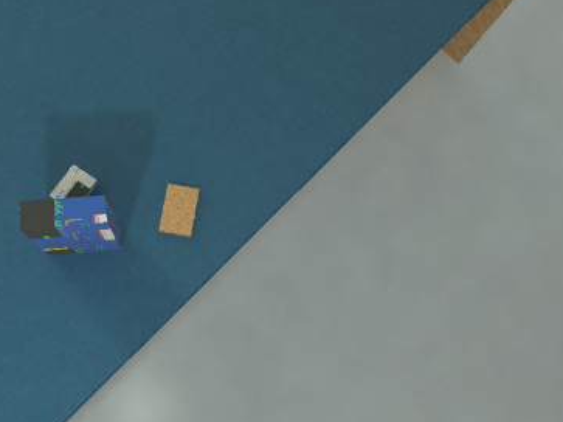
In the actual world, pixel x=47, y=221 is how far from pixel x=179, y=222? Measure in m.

approximately 0.243 metres

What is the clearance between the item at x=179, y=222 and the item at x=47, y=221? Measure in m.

approximately 0.059 metres

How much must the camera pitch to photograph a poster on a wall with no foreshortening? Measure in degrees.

approximately 75°

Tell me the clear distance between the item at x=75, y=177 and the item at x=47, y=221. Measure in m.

approximately 0.024 metres

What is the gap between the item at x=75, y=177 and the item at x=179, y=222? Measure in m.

approximately 0.107 metres

